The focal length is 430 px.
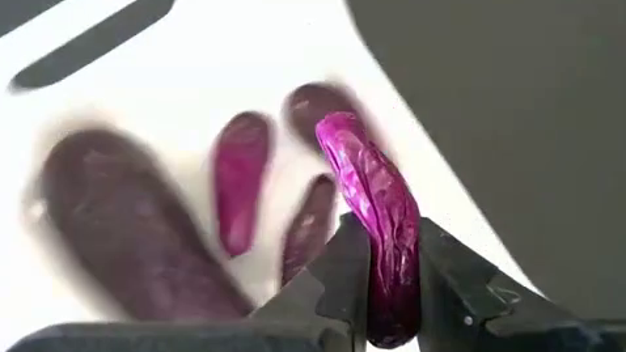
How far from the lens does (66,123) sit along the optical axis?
8.21 inches

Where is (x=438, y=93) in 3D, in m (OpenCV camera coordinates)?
(0.066, -0.043, 0.216)

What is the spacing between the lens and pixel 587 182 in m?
0.220

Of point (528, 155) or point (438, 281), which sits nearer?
point (438, 281)

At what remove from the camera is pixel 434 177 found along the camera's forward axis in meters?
0.215

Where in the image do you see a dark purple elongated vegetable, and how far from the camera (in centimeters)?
[372,203], 9.2 centimeters

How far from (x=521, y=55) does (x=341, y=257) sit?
192 mm

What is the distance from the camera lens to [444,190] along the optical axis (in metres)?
0.216

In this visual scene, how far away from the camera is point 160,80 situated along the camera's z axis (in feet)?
0.691

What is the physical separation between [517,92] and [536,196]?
0.057 metres

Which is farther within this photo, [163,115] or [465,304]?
[163,115]

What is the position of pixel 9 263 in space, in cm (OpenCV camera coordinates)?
(-13.6, 3.9, 20.4)

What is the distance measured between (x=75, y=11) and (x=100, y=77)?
1.33 inches

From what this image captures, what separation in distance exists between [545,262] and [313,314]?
0.664 ft

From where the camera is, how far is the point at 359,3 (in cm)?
21.4

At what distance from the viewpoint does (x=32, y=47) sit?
0.684 feet

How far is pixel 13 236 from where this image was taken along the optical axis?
0.674 ft
